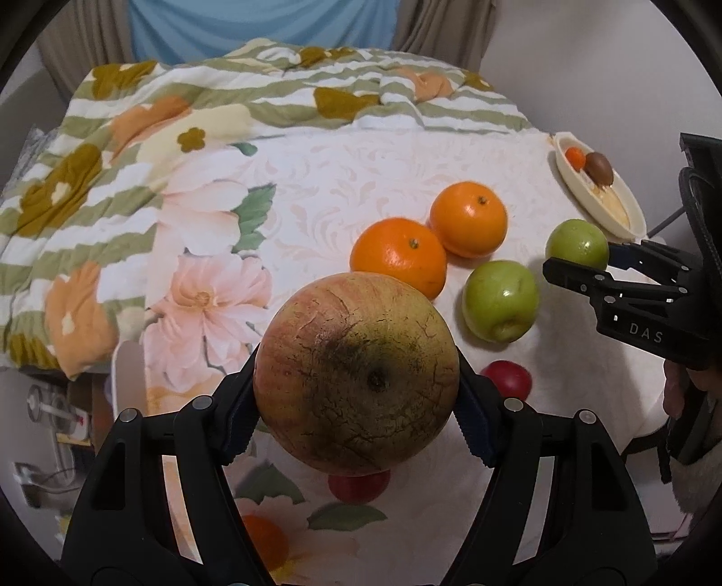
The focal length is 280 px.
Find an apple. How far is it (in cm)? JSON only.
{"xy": [500, 298], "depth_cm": 14.1}
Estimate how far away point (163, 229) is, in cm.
18.1
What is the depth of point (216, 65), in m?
0.546
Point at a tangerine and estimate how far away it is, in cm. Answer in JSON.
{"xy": [402, 249], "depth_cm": 14.7}
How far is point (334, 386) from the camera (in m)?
0.065
